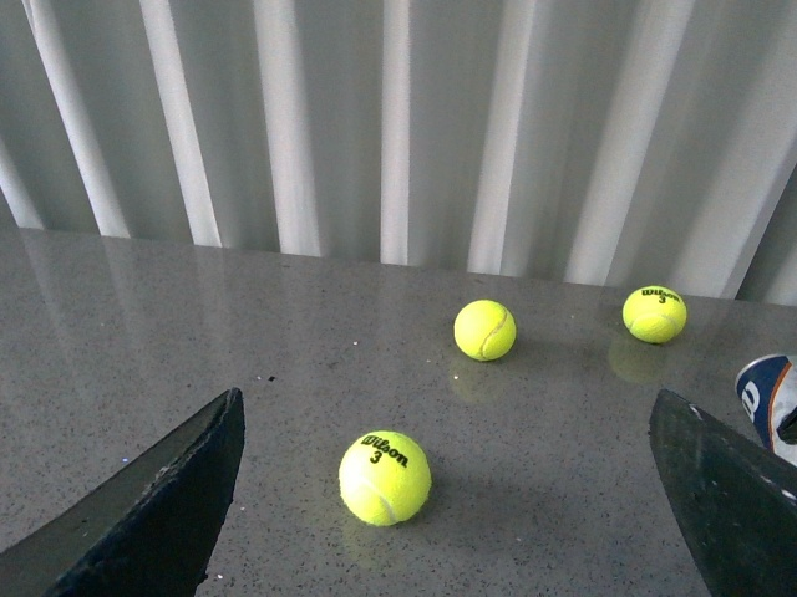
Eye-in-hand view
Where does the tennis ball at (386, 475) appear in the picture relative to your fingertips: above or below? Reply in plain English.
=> The tennis ball at (386, 475) appears below the fingertips in the picture.
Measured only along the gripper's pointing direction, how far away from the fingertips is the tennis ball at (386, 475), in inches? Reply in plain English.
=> Only counting the approach direction, the tennis ball at (386, 475) is forward of the fingertip plane by 6.3 inches.
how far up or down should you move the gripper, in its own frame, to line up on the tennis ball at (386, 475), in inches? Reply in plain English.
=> The gripper's vertical error to the tennis ball at (386, 475), expressed in its own frame, is 8.0 inches down.
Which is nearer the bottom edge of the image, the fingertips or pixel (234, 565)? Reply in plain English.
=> Pixel (234, 565) is closer to the bottom edge than the fingertips.
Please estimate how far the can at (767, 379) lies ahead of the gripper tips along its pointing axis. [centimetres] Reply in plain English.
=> Only counting the approach direction, the can at (767, 379) is forward of the fingertip plane by 23.4 centimetres.
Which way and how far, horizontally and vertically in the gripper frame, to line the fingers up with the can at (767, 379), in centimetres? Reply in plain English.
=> In the end effector's frame, pointing the fingers straight at the can at (767, 379) calls for a shift of 28.8 centimetres to the right and 17.9 centimetres down.
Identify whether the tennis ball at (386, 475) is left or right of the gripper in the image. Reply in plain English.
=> To bring the tool in line with the tennis ball at (386, 475), nudge it left.
